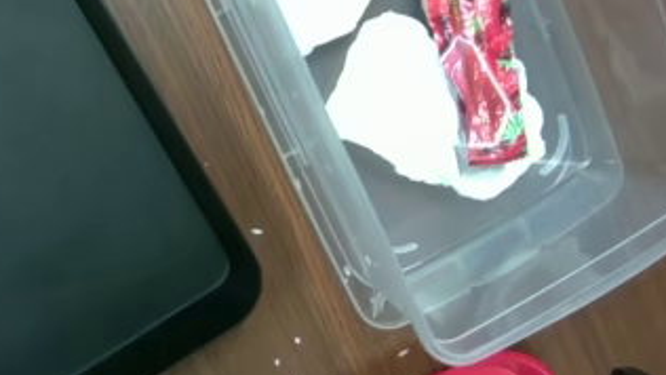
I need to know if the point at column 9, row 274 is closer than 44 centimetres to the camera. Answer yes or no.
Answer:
Yes.
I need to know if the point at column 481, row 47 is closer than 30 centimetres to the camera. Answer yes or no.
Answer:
No.
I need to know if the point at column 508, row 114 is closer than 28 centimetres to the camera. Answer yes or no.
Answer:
No.
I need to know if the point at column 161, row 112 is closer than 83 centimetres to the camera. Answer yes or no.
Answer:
Yes.
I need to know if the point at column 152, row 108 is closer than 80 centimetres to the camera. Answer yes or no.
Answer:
Yes.
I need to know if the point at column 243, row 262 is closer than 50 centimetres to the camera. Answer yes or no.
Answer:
Yes.
